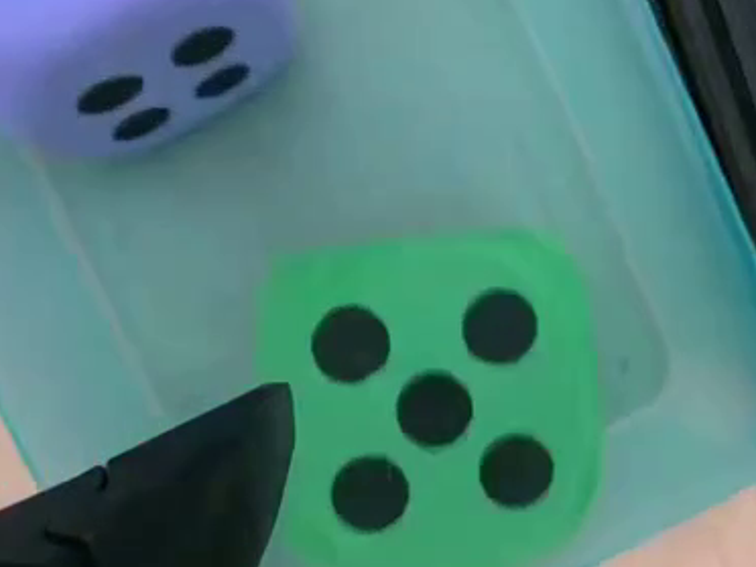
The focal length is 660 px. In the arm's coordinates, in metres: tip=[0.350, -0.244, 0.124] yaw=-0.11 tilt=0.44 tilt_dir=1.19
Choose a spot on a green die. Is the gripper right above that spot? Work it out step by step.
Green die: pixel (429, 334)
Where the gripper would land: (501, 396)
Gap right in the image ≈ -0.016 m
Gap up in the image ≈ 0.013 m
Image right, in the arm's axes = (cos(yaw), sin(yaw)) = (cos(-0.11), sin(-0.11)) = (0.994, -0.110)
Image up, in the arm's axes = (-sin(yaw), cos(yaw)) = (0.110, 0.994)
Move = gap right · image right + gap up · image up = -0.016 · (0.994, -0.110) + 0.013 · (0.110, 0.994) = (-0.014, 0.015) m
New position = tip + move = (0.350, -0.244) + (-0.014, 0.015) = (0.336, -0.229) m
Length of the move = √((-0.014)² + 0.015²) = 0.021 m
Lined up (within 0.02 m)? 0.021 ≥ 0.02, so no
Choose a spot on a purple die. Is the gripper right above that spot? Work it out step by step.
Purple die: pixel (98, 33)
Where the gripper would land: (501, 396)
Gap right in the image ≈ -0.085 m
Gap up in the image ≈ 0.074 m
Image right, in the arm's axes = (cos(yaw), sin(yaw)) = (cos(-0.11), sin(-0.11)) = (0.994, -0.110)
Image up, in the arm's axes = (-sin(yaw), cos(yaw)) = (0.110, 0.994)
Move = gap right · image right + gap up · image up = -0.085 · (0.994, -0.110) + 0.074 · (0.110, 0.994) = (-0.076, 0.083) m
New position = tip + move = (0.350, -0.244) + (-0.076, 0.083) = (0.274, -0.161) m
Length of the move = √((-0.076)² + 0.083²) = 0.113 m
Lined up (within 0.02 m)? 0.113 ≥ 0.02, so no
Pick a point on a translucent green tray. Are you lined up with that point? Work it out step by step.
Translucent green tray: pixel (478, 108)
Where the gripper would land: (501, 396)
Gap right in the image ≈ 0.005 m, after correcting for the viewing angle (in raw pixels, the point is left of the landing spot)
Gap up in the image ≈ 0.091 m
Image right, in the arm's axes = (cos(yaw), sin(yaw)) = (cos(-0.11), sin(-0.11)) = (0.994, -0.110)
Image up, in the arm's axes = (-sin(yaw), cos(yaw)) = (0.110, 0.994)
Move = gap right · image right + gap up · image up = 0.005 · (0.994, -0.110) + 0.091 · (0.110, 0.994) = (0.015, 0.090) m
New position = tip + move = (0.350, -0.244) + (0.015, 0.090) = (0.365, -0.154) m
Length of the move = √(0.015² + 0.090²) = 0.091 m
Lined up (within 0.02 m)? 0.091 ≥ 0.02, so no
